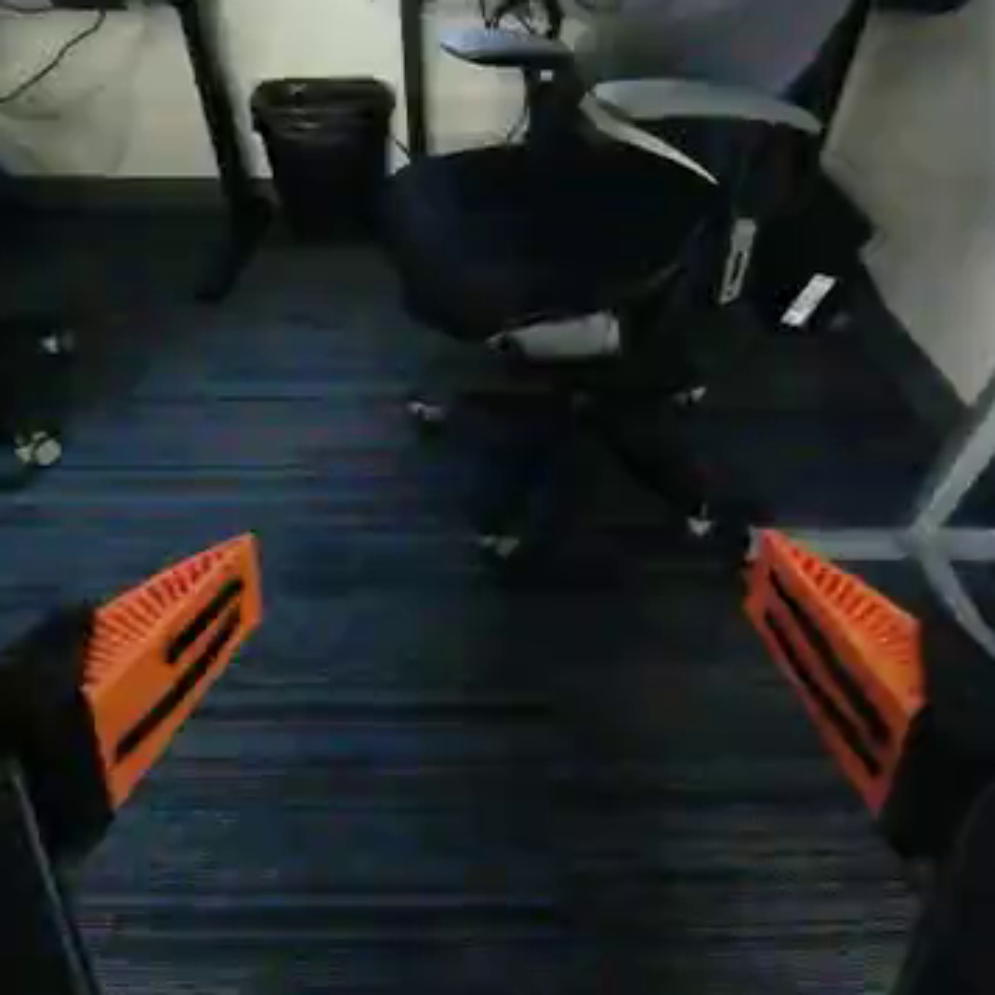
The breadth of the bin at (324, 124) is about 0.32 m.
Along the camera's viewing axis, the bin at (324, 124) is 1.79 m out.
